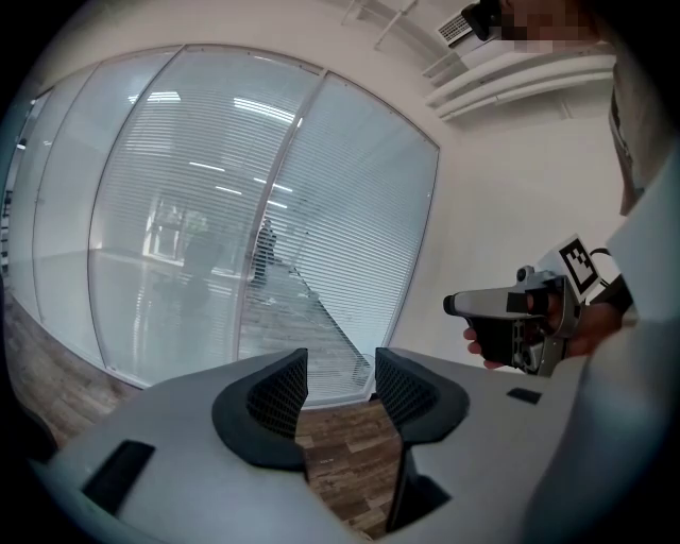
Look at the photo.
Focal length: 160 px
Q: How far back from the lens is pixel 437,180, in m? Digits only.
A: 1.123
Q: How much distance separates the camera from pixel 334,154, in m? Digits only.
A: 0.804
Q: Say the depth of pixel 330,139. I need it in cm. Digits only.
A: 77.7
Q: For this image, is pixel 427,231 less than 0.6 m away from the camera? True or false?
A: false
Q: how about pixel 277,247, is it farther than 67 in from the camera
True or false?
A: false
